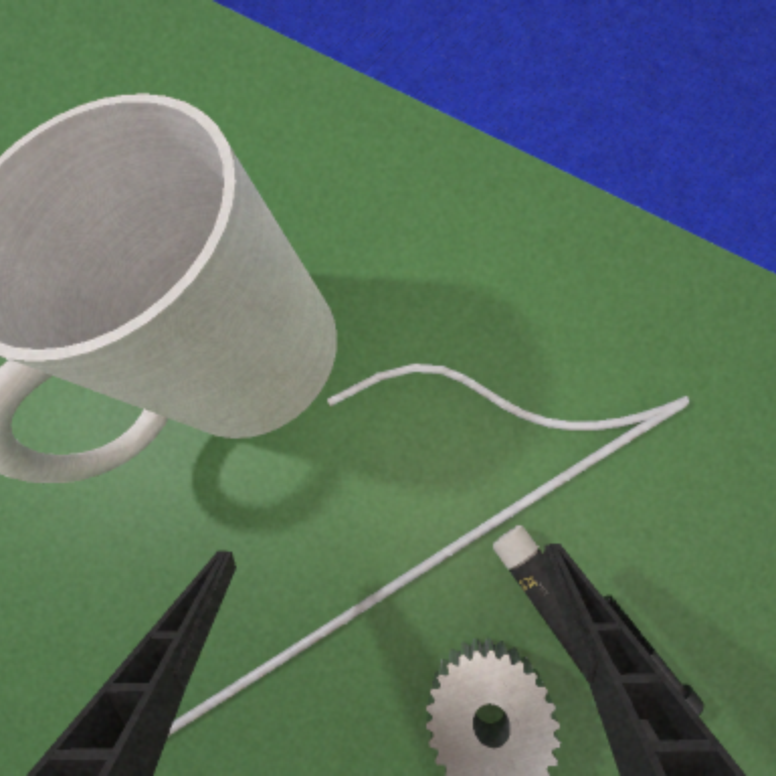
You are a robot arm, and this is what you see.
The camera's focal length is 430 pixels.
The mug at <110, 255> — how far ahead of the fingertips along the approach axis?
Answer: Approximately 7.7 cm
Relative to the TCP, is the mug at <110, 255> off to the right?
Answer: No
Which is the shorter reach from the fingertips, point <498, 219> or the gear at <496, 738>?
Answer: The gear at <496, 738>
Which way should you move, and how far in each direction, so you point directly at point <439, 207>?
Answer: 2.3 cm right / 9.3 cm up
